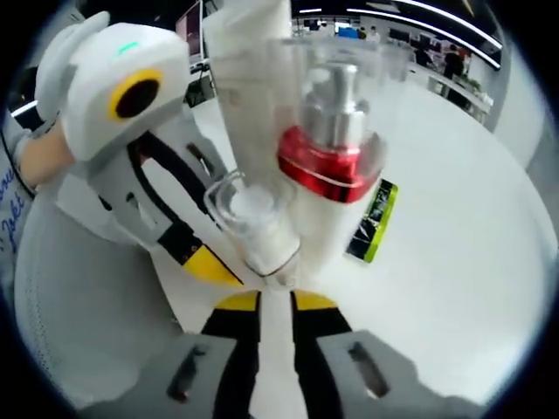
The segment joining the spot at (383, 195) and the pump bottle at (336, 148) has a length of 17.9 cm.
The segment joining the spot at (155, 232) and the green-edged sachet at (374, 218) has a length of 19.7 cm.
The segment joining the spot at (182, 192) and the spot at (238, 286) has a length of 16.2 cm.
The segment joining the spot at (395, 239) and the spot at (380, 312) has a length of 7.9 cm.
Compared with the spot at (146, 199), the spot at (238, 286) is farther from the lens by 6.9 cm.
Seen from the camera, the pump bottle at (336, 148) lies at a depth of 5.3 cm.
